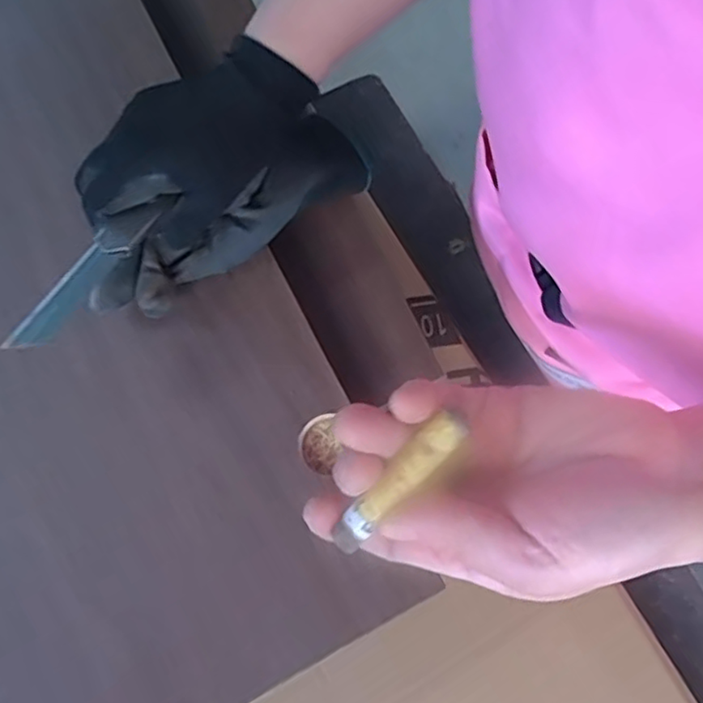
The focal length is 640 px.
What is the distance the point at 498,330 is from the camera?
59.1 centimetres

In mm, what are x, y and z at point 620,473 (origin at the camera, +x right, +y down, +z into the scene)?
(93, 42, 212)

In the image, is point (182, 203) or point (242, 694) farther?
point (182, 203)

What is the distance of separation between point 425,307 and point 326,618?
0.250 meters

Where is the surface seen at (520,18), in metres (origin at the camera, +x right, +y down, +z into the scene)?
(0.069, -0.135, 0.253)

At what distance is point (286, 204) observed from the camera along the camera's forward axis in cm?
39.8

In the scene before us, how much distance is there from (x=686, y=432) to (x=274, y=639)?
0.777 feet

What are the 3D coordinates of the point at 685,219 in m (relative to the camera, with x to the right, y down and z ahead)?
(0.116, -0.046, 0.211)

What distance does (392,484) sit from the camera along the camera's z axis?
23.1 cm

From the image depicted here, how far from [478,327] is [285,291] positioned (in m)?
0.247

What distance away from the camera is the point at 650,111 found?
0.201 metres

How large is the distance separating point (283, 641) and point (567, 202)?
0.263m

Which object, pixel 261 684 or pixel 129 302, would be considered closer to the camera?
pixel 261 684

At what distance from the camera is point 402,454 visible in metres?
0.231

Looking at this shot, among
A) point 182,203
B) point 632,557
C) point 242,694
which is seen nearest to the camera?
point 632,557

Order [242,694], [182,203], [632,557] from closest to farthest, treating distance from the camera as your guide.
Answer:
1. [632,557]
2. [242,694]
3. [182,203]

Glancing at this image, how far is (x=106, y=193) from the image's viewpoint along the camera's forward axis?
0.365 m

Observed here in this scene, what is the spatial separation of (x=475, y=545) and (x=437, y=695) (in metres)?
0.262

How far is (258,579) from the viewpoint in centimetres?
35.9

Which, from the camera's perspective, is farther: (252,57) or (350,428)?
(252,57)

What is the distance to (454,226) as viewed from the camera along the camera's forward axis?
1.979 ft

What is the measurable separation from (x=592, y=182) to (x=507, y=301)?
0.719ft

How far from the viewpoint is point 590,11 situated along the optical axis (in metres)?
0.203
